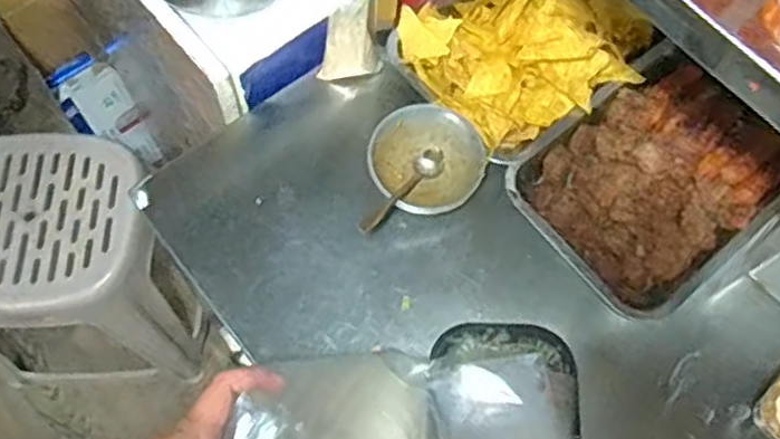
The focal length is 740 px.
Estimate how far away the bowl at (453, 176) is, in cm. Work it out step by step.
Opposite edges: (366, 160), (488, 160)
True size ~ 12.6 cm
Apparent size = 488 - 366 = 122 px
Distance from the camera = focal length * true size / apparent size = 740 * 12.6 / 122 = 76.4 cm
